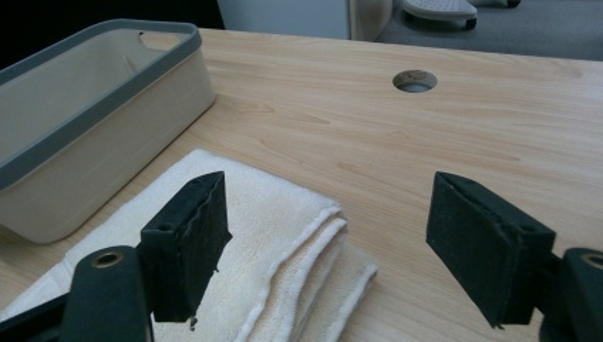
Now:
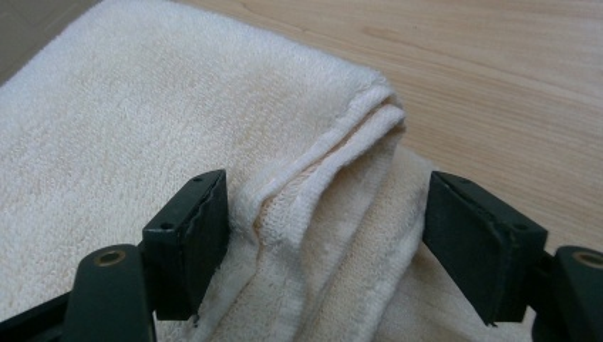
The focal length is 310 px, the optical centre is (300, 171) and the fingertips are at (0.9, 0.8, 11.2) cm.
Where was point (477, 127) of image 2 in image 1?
[402, 232]
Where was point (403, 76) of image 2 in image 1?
[361, 197]
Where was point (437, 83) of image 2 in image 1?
[381, 203]
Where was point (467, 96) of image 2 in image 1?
[398, 212]
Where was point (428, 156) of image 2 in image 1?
[372, 250]
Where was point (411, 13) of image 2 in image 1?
[369, 154]
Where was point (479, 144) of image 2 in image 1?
[403, 243]
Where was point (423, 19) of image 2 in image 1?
[375, 159]
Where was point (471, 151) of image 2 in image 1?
[398, 248]
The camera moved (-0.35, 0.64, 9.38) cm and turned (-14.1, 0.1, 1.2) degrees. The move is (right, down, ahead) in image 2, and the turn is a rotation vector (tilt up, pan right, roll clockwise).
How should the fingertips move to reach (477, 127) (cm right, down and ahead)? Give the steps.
Same point in image 1: (402, 232)
Lens distortion: small
Without the rotation = (402, 232) rotated by (14.1, -0.1, -1.2) degrees = (400, 153)
Shift in x = 400 - 477 = -77 px
Pixels from centre = 400 - 300 = 100 px
Depth = (focal length * move right - pixels from centre * move ahead) / shift = (310 * (-0.35) - 100 * 9.38) / (-77) = (-108.5 - 938) / (-77) = -1046.5 / (-77) = 13.6 cm
Right of the camera = (x - centre x) * depth / focal length = (477 - 300) * 13.6 / 310 = 7.8 cm
Down from the camera = (y - centre y) * depth / focal length = (127 - 171) * 13.6 / 310 = -1.9 cm
From the fingertips = (right, down, depth) - fingertips = (7.8, -1.9, 13.6) - (0.9, 0.8, 11.2) = (6.9, -2.7, 2.4) cm
Between the fingers? no
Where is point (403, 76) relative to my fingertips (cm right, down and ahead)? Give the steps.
Same point in image 1: (361, 197)
Lens distortion: small
Without the rotation = (361, 197) rotated by (14.1, -0.1, -1.2) degrees = (361, 119)
Shift in y = 119 - 76 = 43 px
Pixels from centre = 119 - 171 = -52 px
Depth = (focal length * move down - pixels from centre * move ahead) / shift = (310 * 0.64 - (-52) * 9.38) / 43 = (198.4 - (-487.76)) / 43 = 686.16 / 43 = 16.0 cm
Right of the camera = (x - centre x) * depth / focal length = (403 - 300) * 16.0 / 310 = 5.3 cm
Down from the camera = (y - centre y) * depth / focal length = (76 - 171) * 16.0 / 310 = -4.9 cm
From the fingertips = (right, down, depth) - fingertips = (5.3, -4.9, 16.0) - (0.9, 0.8, 11.2) = (4.4, -5.7, 4.8) cm
Between the fingers? no
